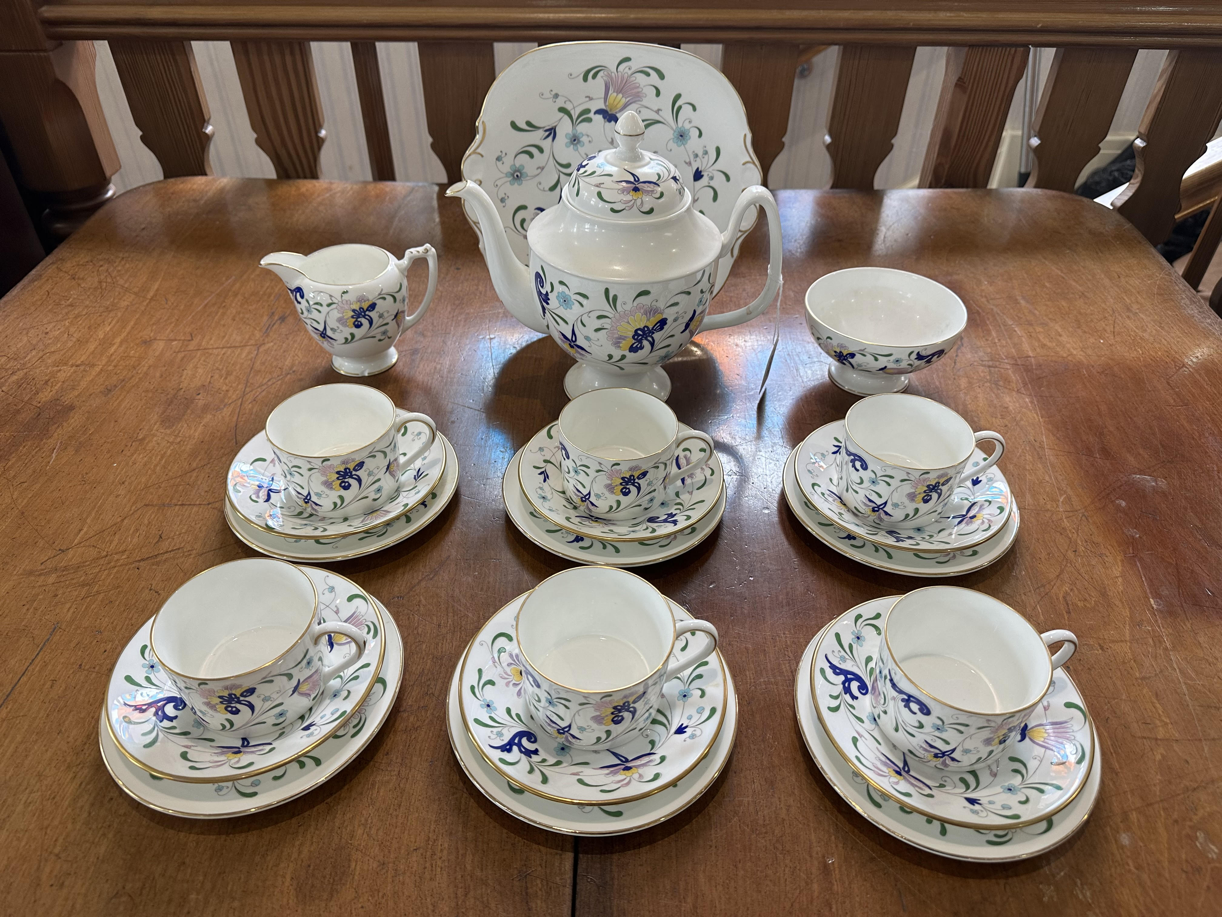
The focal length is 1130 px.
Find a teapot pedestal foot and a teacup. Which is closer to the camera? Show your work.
Teapot pedestal foot: pixel (616, 380), depth ≈ 88.5 cm
Teacup: pixel (247, 646), depth ≈ 66.7 cm
Compare the depths: 66.7 < 88.5
Answer: teacup
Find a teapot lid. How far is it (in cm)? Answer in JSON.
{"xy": [626, 179], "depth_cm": 78.4}
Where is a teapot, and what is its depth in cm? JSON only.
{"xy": [620, 265], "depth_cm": 78.8}
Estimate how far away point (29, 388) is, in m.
0.884
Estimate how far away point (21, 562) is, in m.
0.741
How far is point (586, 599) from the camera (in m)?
0.668
